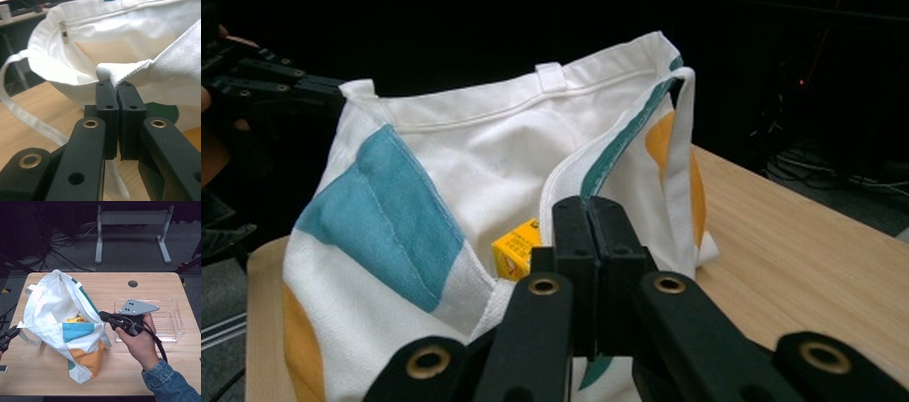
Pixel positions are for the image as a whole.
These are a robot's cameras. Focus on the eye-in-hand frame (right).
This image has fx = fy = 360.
Of the two, the spot at (547, 136) and the yellow box at pixel (517, 246), which one is farther back?

the spot at (547, 136)

what depth is the spot at (874, 312) at

32.6 centimeters

ok so the spot at (281, 77) and the spot at (582, 319), which one is further away from the camera in this shot

the spot at (281, 77)

